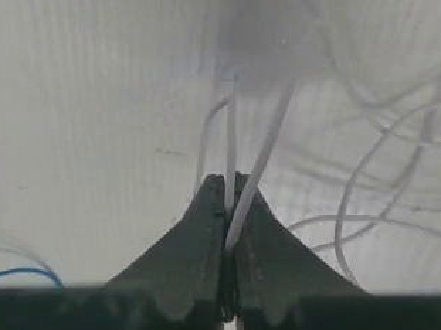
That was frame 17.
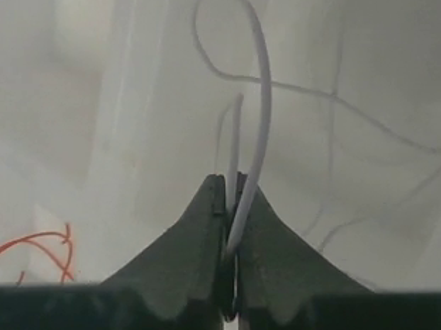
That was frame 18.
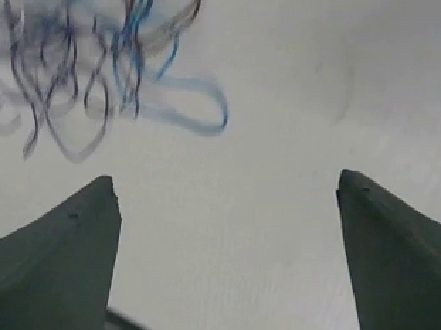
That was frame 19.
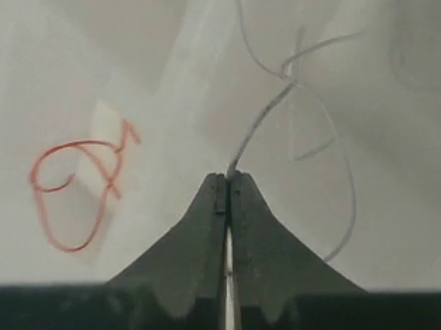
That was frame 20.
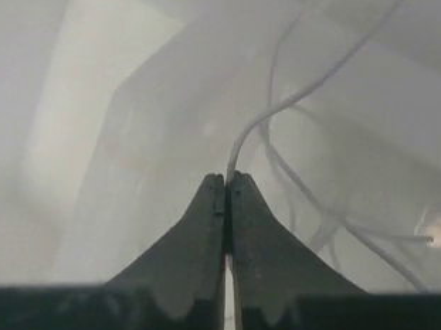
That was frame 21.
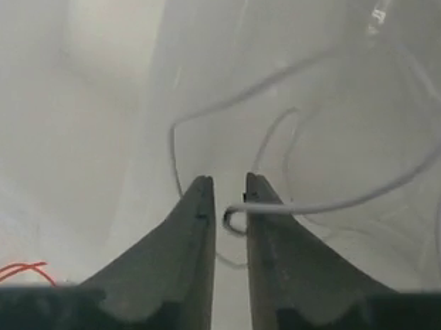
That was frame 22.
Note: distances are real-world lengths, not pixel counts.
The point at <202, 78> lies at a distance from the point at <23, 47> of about 78 mm.
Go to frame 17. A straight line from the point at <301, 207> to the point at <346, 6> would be 74 mm long.
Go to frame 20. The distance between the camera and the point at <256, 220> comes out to 109 mm.
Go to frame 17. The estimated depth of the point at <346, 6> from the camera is 147 mm.
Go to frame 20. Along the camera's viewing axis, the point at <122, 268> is 275 mm out.
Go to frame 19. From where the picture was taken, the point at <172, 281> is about 388 mm away.
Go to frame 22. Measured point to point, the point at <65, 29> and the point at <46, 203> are 97 mm apart.
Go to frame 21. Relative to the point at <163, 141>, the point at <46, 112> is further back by 113 mm.
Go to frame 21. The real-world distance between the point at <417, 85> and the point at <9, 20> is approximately 179 mm.
